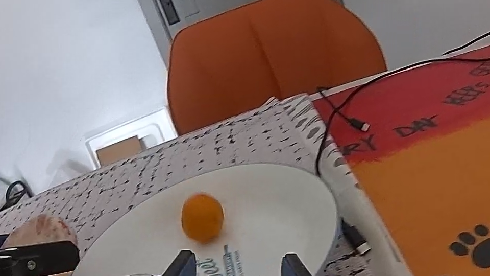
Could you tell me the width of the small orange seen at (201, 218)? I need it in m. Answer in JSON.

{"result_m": 0.034}

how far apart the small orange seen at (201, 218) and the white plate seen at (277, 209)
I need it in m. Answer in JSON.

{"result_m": 0.060}

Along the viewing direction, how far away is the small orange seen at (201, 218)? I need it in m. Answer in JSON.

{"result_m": 0.297}

